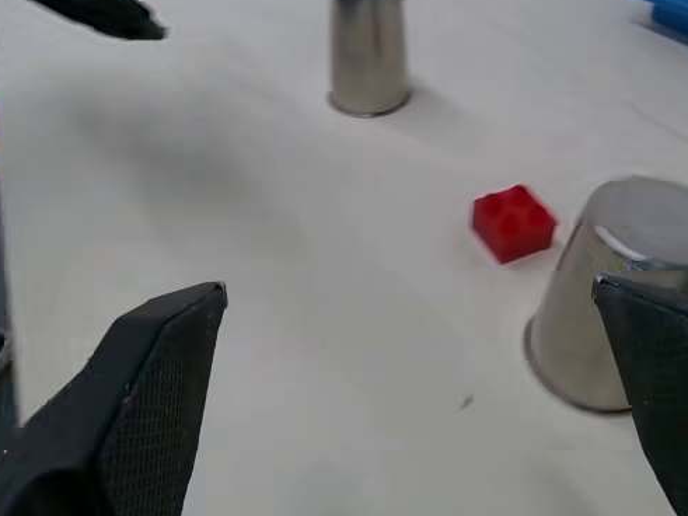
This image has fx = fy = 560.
1. Next: the spot at pixel (534, 396) or the spot at pixel (645, 338), which is closer to the camera?
the spot at pixel (645, 338)
2. Depth of the spot at pixel (374, 76) from the viewer?
approximately 14.1 inches
3. is the spot at pixel (664, 261) nearer to camera compared to the spot at pixel (384, 66)
yes
4. Distance of the spot at pixel (30, 424) from camera < 6 inches?
yes
5. How far is the spot at pixel (643, 215) from where the picture was taken?
approximately 7.3 inches
6. How far from the spot at pixel (374, 76) is the spot at pixel (643, 215)?
approximately 8.6 inches
